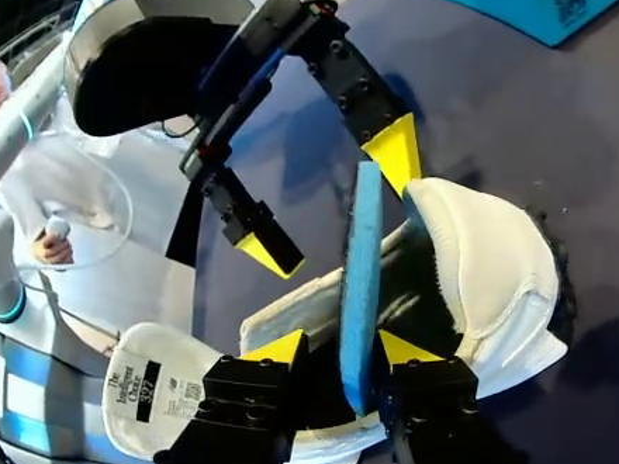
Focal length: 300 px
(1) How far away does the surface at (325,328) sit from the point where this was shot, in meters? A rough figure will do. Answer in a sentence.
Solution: The camera is separated from the surface at (325,328) by 0.14 m.
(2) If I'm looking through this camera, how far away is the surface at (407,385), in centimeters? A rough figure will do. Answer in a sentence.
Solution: From where the picture was taken, the surface at (407,385) is about 7 cm away.
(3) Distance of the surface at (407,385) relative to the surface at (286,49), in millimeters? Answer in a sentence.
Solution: The actual distance between the surface at (286,49) and the surface at (407,385) is close to 147 mm.
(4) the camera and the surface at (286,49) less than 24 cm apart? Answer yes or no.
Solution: yes
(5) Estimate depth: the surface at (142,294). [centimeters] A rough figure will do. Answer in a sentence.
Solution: The surface at (142,294) lies at roughly 201 cm from the camera.
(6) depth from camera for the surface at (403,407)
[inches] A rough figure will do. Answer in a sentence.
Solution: The distance from the camera to the surface at (403,407) is 3 in.
